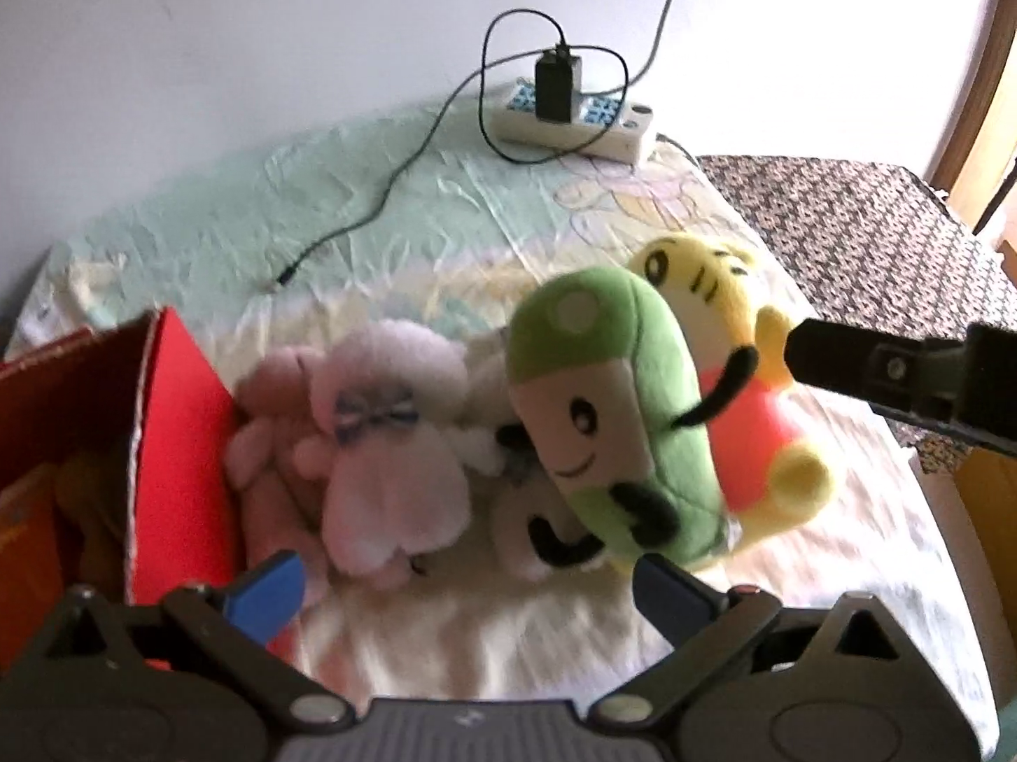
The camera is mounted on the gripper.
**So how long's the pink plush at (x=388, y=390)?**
130mm

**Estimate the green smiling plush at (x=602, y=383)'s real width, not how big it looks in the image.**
67mm

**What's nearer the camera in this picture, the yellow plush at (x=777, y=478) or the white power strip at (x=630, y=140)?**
The yellow plush

